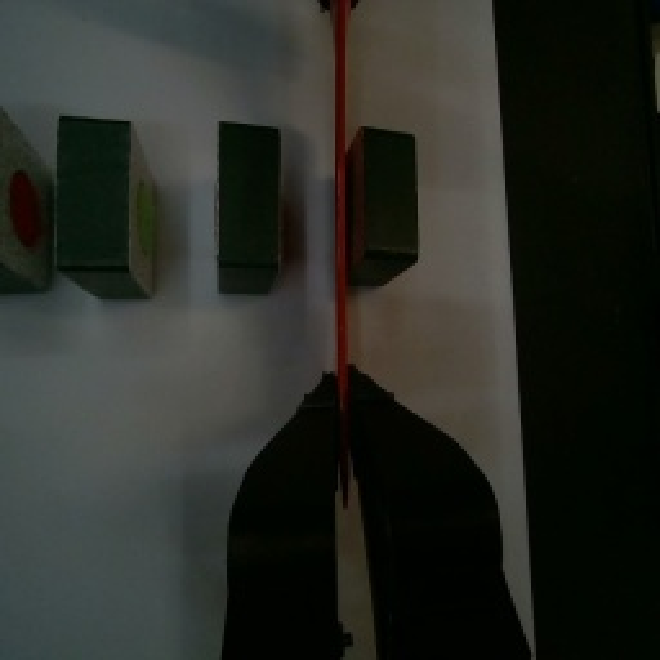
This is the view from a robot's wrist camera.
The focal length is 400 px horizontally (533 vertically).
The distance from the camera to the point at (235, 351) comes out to 14.4 centimetres.
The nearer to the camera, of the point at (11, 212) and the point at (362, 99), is the point at (11, 212).
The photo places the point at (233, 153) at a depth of 11.3 centimetres.
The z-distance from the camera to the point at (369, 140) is 12.8 centimetres.
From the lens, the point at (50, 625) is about 12.5 centimetres away.
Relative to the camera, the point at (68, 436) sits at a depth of 13.1 centimetres.
